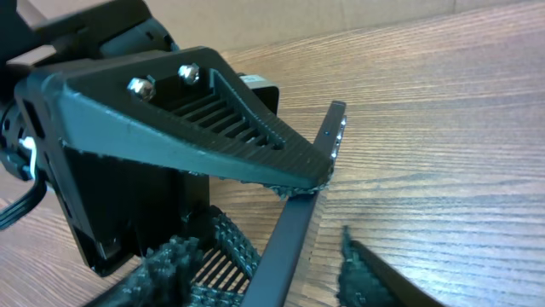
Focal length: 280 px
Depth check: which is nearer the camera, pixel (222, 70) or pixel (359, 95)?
pixel (222, 70)
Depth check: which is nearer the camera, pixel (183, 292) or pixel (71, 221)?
pixel (183, 292)
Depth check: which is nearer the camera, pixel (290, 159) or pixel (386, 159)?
pixel (290, 159)
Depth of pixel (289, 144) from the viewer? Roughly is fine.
86 millimetres
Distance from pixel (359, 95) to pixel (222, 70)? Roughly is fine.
289 millimetres
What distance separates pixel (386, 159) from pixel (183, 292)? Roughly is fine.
259 millimetres
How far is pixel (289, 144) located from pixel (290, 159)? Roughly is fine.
7 millimetres
